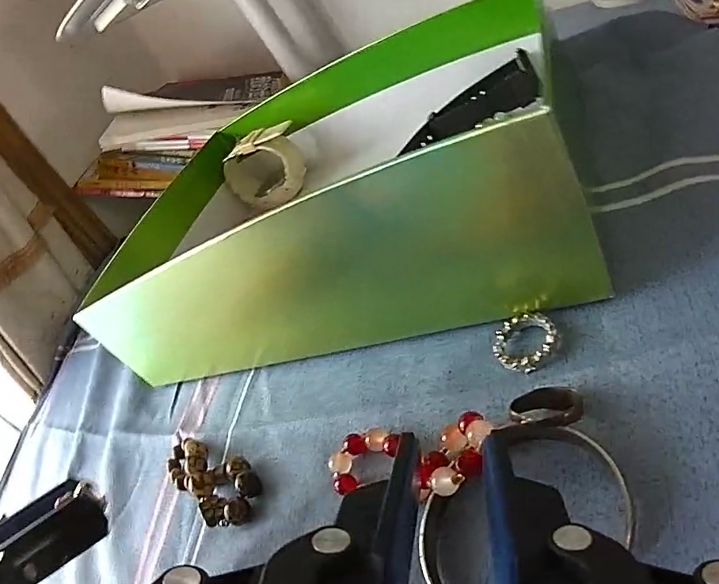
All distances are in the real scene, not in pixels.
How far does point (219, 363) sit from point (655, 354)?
200mm

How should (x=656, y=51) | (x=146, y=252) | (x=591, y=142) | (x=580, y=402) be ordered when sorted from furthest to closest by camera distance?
(x=146, y=252)
(x=656, y=51)
(x=591, y=142)
(x=580, y=402)

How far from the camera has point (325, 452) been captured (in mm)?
176

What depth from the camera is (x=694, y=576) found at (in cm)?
5.3

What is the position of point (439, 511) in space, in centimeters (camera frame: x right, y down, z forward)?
(2.2, 6.3, 12.9)

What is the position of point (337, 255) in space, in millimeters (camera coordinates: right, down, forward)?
(-7, -12, 162)

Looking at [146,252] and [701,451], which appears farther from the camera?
[146,252]

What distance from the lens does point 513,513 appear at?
8.0 centimetres

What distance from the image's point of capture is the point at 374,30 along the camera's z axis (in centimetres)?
51.0

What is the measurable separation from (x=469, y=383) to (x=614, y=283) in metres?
0.06

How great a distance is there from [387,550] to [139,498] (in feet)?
0.68

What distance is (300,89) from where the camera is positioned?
0.33 m

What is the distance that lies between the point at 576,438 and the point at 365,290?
0.284 ft

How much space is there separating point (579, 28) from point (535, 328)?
304 mm

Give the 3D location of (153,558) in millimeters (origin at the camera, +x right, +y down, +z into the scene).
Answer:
(-104, 121, 191)

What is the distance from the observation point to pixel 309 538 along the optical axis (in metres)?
0.08

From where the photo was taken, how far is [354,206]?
144mm

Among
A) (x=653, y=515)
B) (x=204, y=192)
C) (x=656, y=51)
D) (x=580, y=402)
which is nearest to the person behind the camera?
(x=653, y=515)

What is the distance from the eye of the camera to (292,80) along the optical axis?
1.674ft

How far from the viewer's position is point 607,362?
13.3 centimetres

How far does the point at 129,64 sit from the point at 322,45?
30.4 cm

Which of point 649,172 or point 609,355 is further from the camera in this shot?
point 649,172

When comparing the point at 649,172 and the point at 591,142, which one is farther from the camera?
the point at 591,142
